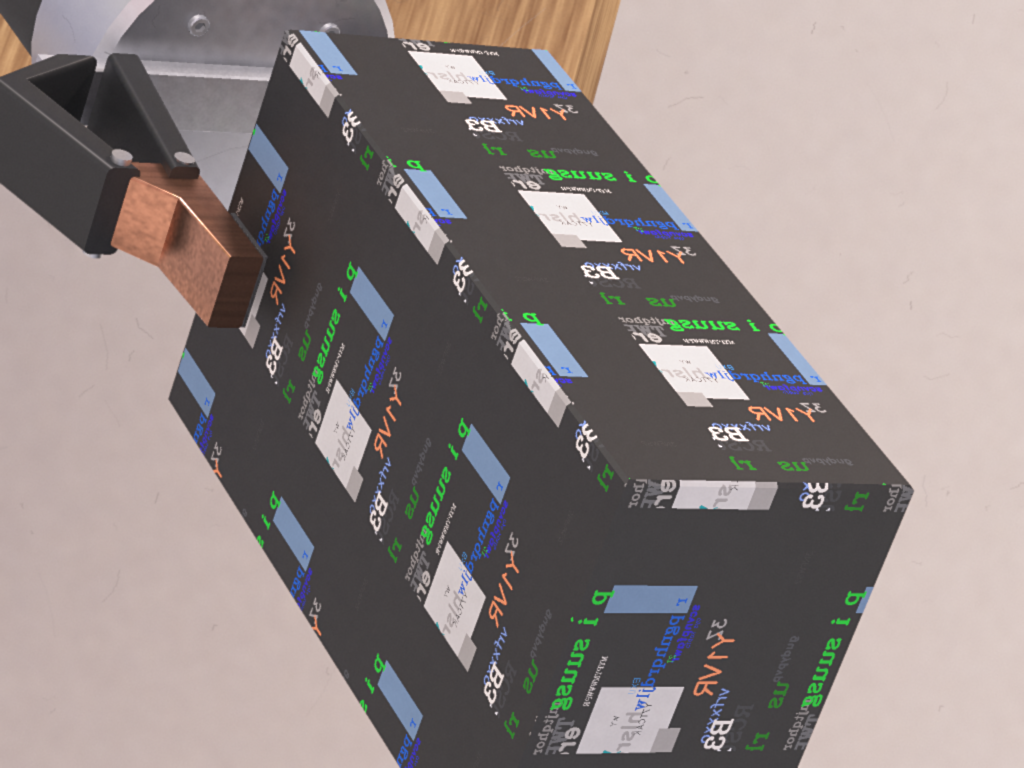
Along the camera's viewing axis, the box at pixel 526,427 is 0.801m out.
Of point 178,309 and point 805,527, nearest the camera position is point 805,527.
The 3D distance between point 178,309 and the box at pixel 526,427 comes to 1.351m.
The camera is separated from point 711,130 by 2.166m.
